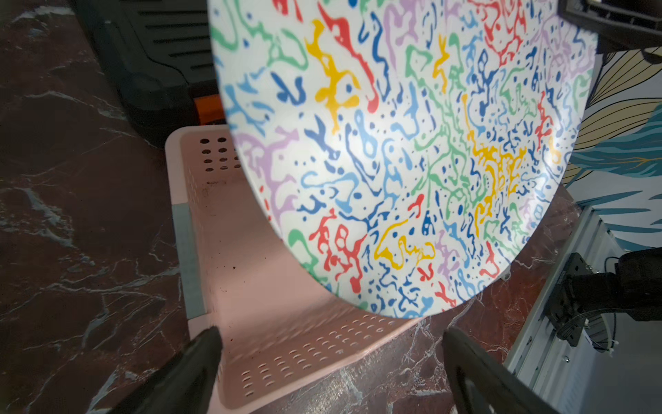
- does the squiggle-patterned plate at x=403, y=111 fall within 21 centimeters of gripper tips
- Yep.
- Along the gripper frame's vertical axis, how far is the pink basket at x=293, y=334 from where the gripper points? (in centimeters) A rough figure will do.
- Down 14 centimeters.
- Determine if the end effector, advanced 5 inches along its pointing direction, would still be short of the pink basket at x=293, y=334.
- Nope.
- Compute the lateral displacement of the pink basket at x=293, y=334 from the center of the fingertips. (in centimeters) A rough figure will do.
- Left 4 centimeters.
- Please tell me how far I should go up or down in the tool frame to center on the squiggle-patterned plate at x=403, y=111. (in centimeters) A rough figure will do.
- Up 8 centimeters.
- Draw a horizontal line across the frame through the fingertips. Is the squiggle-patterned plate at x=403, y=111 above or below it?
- Above.
